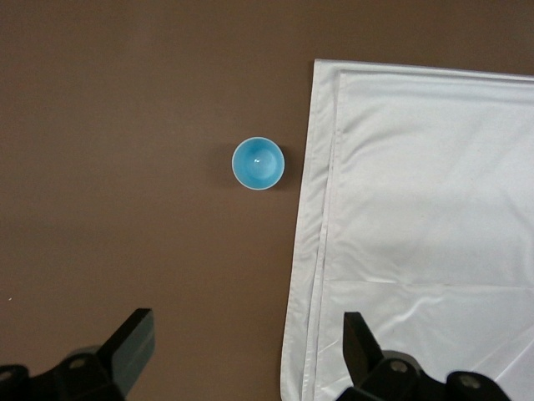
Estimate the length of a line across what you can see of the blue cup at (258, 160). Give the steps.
Actual span ≈ 8.4 cm
Edge pixels: (258, 137), (258, 190)
Span in the image = 190 − 137 = 53 px
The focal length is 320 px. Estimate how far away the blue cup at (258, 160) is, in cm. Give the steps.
Distance = focal length × actual span / span in the image = 320 × 8.4 / 53 = 50.7 cm
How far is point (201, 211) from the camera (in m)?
0.57
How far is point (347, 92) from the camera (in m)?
0.53
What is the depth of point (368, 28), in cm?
52.6
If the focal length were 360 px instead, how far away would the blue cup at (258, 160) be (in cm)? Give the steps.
Distance = focal length × actual span / span in the image = 360 × 8.4 / 53 = 57.1 cm
